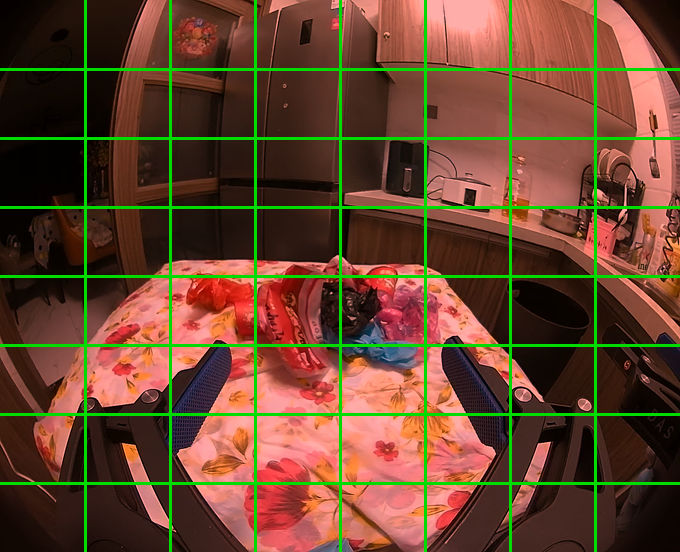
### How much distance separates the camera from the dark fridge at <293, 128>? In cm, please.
99.2

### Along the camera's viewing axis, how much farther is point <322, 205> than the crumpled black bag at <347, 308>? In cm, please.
72.6

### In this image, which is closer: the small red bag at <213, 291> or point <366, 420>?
point <366, 420>

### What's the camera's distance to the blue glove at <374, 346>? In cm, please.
35.3

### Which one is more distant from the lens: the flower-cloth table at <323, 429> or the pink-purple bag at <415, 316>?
pink-purple bag

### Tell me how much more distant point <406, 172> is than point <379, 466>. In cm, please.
102.5

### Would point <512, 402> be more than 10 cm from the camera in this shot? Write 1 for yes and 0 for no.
0

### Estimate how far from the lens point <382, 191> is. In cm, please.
145.4

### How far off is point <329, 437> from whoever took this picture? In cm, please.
24.0

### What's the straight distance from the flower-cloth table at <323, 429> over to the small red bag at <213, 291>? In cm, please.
30.2

